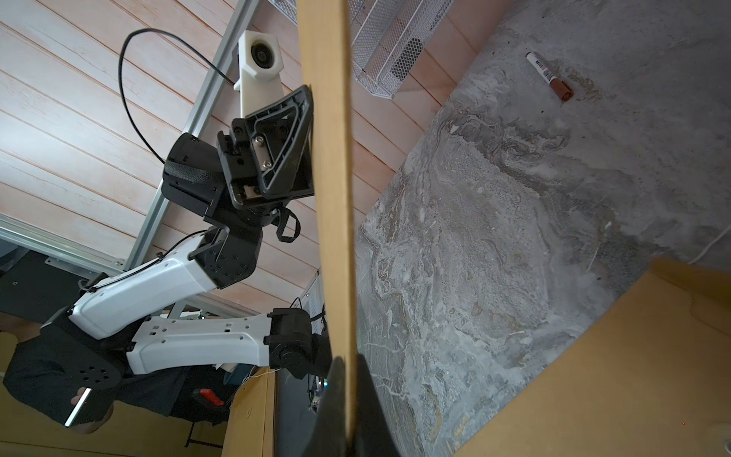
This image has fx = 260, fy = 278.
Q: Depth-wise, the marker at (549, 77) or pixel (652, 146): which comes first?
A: Pixel (652, 146).
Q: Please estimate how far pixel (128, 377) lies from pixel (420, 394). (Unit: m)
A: Roughly 0.403 metres.
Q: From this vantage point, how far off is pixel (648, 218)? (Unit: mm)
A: Roughly 216 millimetres.
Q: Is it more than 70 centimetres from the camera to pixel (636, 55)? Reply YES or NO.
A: NO.
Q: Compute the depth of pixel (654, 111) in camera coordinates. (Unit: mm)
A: Roughly 245 millimetres.
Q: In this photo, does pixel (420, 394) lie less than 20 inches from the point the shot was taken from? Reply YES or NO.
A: YES.
